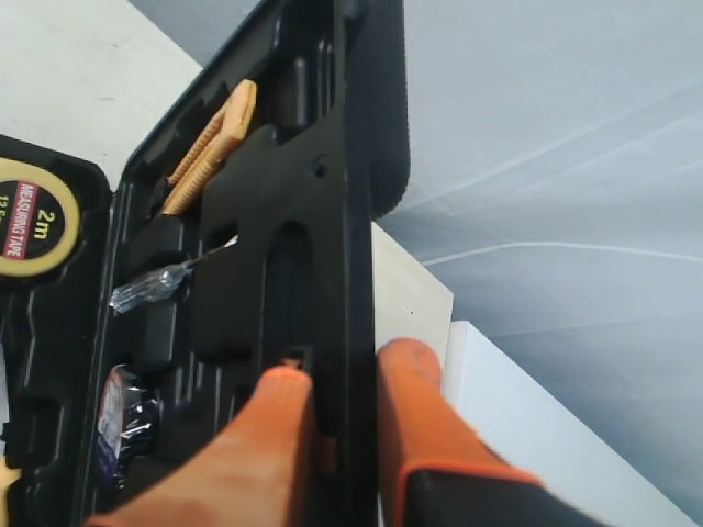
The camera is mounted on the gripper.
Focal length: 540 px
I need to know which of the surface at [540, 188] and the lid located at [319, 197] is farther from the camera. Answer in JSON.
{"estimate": "surface at [540, 188]"}
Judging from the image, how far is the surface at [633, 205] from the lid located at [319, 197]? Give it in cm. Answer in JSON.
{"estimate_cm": 45.6}
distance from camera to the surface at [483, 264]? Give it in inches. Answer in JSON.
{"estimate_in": 24.8}
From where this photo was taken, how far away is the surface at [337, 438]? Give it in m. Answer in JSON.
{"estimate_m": 0.101}
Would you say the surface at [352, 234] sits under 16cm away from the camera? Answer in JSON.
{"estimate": true}
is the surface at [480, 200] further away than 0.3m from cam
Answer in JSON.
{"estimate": true}
